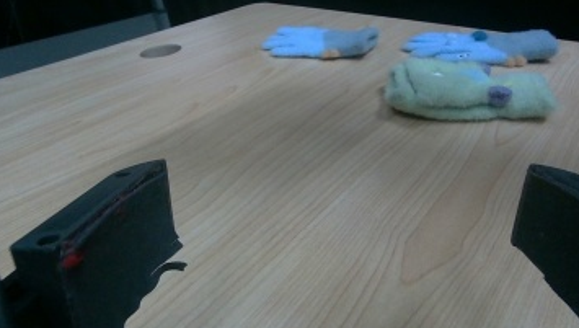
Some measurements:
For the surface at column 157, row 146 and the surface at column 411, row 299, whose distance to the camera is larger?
The surface at column 157, row 146 is more distant.

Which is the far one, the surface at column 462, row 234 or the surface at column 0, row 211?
The surface at column 0, row 211, it's more distant.

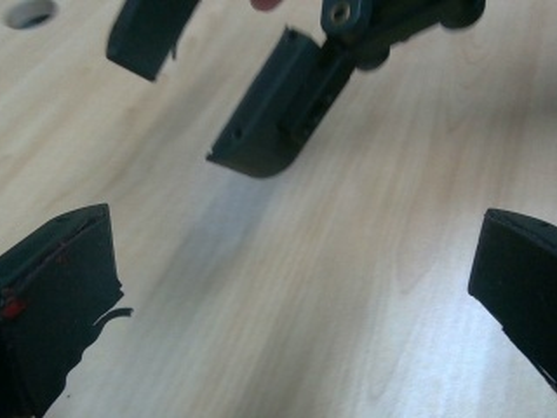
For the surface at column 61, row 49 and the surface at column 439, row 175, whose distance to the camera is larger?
The surface at column 61, row 49 is more distant.

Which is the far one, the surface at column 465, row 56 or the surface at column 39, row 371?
The surface at column 465, row 56, it's more distant.

